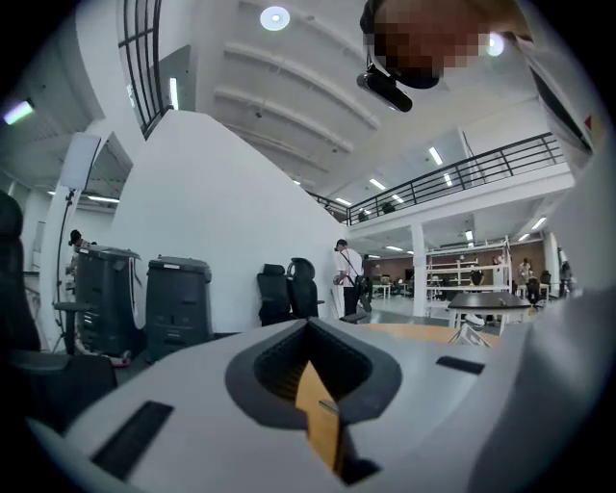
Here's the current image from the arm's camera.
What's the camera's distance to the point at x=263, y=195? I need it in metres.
2.27 m
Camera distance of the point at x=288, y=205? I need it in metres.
2.54 m
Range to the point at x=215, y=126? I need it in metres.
1.87 m
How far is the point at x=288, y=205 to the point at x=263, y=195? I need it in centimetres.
48 cm
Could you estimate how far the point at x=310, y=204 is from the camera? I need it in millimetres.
2856 mm
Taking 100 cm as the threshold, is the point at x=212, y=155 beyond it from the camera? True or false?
True
